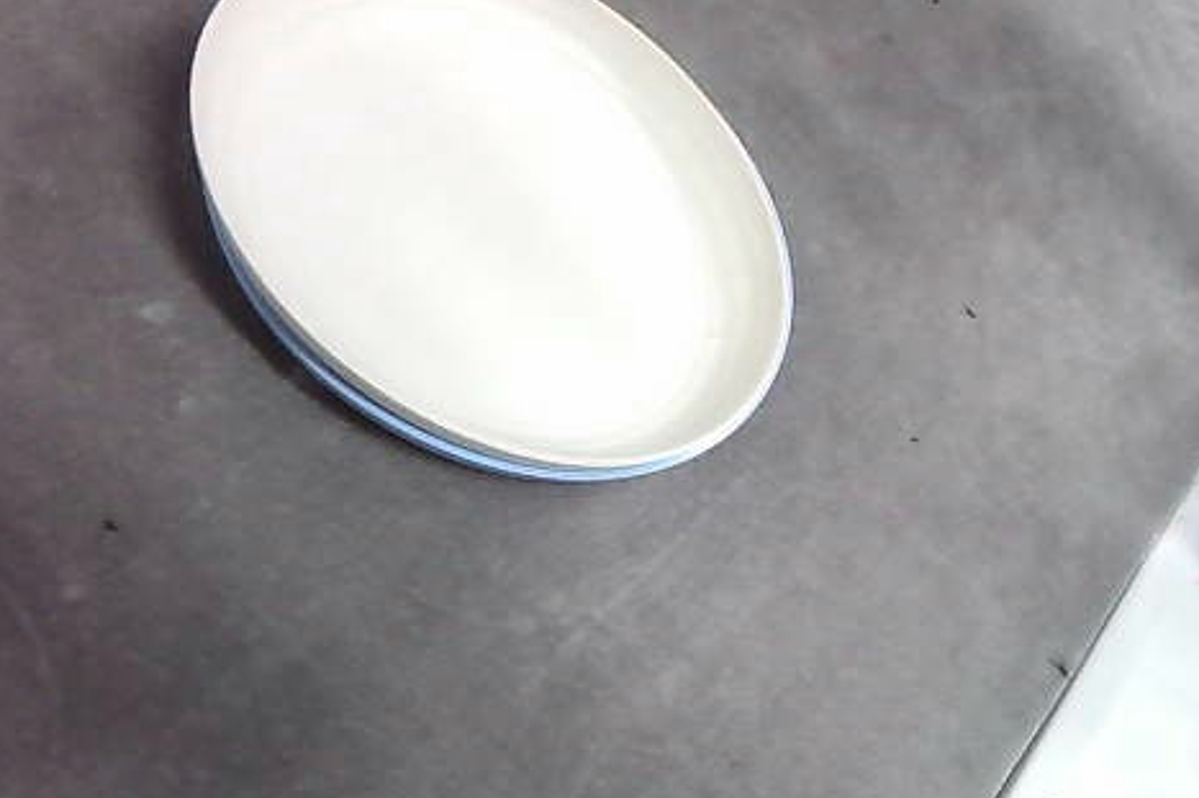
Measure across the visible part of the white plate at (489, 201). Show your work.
True span ≈ 20.0 cm
Edges: (211, 215), (779, 215)
Span in pixels = 779 − 211 = 568 px
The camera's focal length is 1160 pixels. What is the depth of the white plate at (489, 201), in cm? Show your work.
Distance = focal length × true span ÷ span in pixels = 1160 × 20.0 ÷ 568 = 40.8 cm
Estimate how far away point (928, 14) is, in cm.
57.8
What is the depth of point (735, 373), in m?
0.42
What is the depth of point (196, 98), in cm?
33.9
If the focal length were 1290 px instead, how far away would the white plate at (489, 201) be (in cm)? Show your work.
Distance = focal length × true span ÷ span in pixels = 1290 × 20.0 ÷ 568 = 45.4 cm
